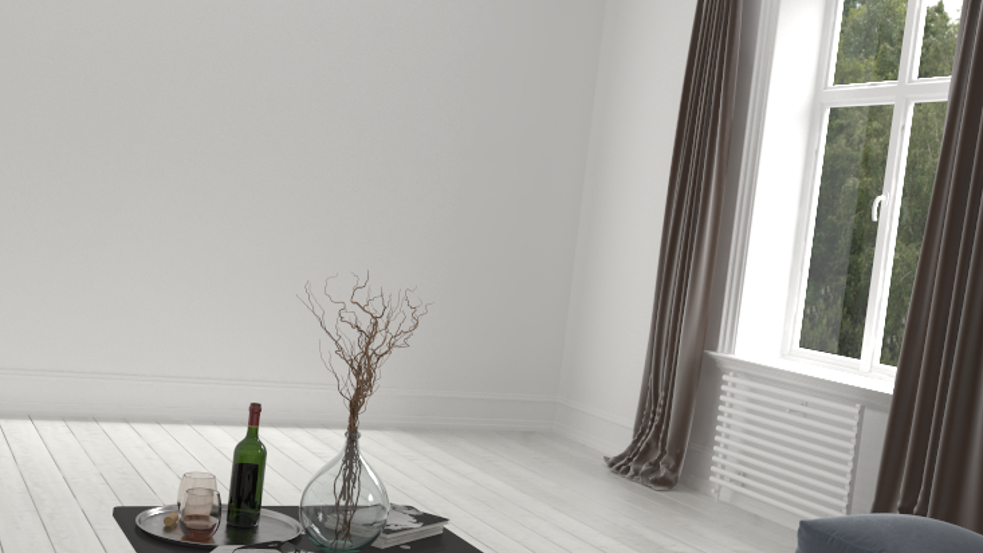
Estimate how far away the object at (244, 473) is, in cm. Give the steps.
Endpoints: (255, 402), (242, 528)
True size ≈ 31.6 cm
Size in the image = √((255 − 242)² + (528 − 402)²) = 127 px
Focal length ≈ 1190 px
Distance from the camera = focal length × true size / size in the image = 1190 × 31.6 / 127 = 296.1 cm
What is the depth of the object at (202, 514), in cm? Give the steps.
Endpoints: (200, 487), (200, 541)
True size ≈ 12.7 cm
Size in the image = 541 − 487 = 54 px
Distance from the camera = focal length × true size / size in the image = 1190 × 12.7 / 54 = 279.9 cm
